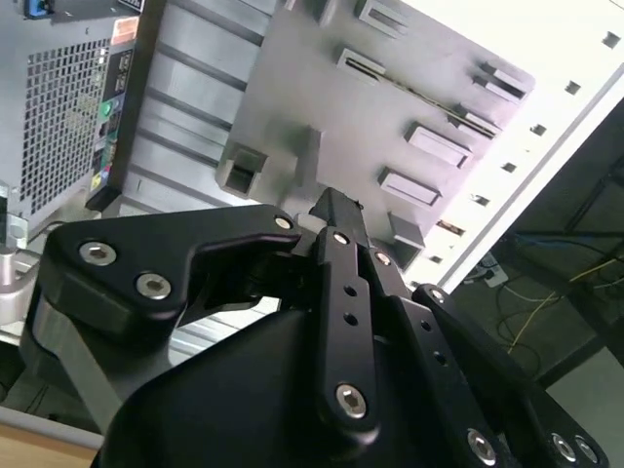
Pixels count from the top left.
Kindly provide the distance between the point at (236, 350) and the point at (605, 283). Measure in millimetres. 1737mm
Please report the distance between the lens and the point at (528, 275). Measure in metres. 1.394m.
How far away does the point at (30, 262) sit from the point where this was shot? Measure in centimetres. The camera is 26.5cm from the point at (30, 262).
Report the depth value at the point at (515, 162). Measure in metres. About 0.359m.
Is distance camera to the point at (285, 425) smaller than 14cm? yes
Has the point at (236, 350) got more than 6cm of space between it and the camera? yes
